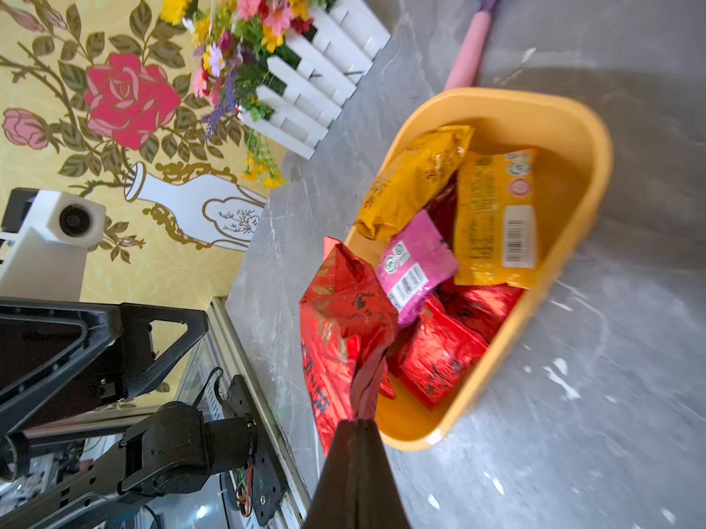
[INFO] the spot at (700, 216) to the spot at (59, 410) dist (meters): 0.399
[INFO] measured depth of the spot at (182, 230) (meters): 0.572
[INFO] front-most of the spot at (59, 410), the spot at (187, 276): spot at (59, 410)
[INFO] distance from camera to the spot at (18, 211) (meters): 0.196
[INFO] the spot at (685, 94) observed depth (meters): 0.191
[INFO] the spot at (531, 184) distance from lens (meters): 0.205
